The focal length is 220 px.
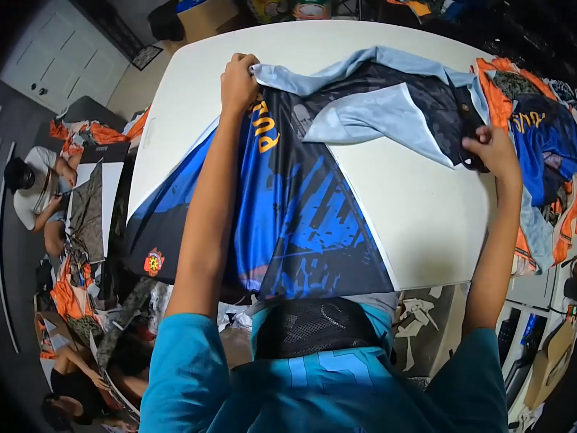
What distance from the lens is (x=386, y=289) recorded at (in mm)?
283

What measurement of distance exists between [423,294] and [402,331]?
0.219m

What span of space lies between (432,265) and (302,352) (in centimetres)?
24.2

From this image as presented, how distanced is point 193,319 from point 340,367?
0.238 meters

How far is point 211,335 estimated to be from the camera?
20.6 centimetres

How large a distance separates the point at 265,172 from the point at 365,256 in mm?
197

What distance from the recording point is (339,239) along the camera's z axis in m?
0.306

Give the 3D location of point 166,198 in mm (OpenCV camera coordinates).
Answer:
(-221, -32, 357)

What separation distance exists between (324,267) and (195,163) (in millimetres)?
276

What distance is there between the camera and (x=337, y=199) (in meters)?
0.315

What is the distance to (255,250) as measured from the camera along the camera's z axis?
320mm

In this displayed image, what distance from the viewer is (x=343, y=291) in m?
0.293

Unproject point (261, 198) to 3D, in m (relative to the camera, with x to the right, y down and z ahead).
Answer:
(-0.041, -0.027, 0.332)

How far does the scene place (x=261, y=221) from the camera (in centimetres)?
32.6

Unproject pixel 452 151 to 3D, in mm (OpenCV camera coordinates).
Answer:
(284, -117, 297)

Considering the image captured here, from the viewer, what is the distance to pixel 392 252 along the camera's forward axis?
28.9 cm

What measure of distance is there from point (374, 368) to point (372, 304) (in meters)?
0.157

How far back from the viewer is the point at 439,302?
2.967 ft
